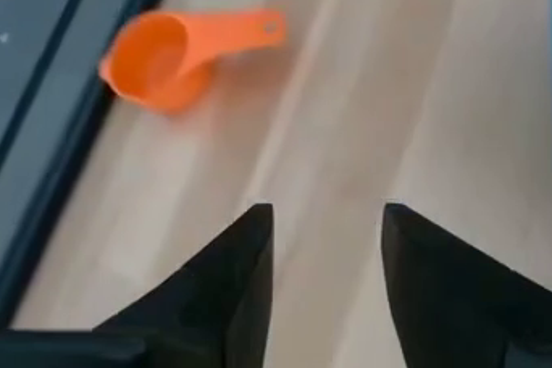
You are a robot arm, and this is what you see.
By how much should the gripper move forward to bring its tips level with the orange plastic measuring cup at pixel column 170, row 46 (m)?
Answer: 0.31 m.
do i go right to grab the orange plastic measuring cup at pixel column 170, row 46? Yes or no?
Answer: No.
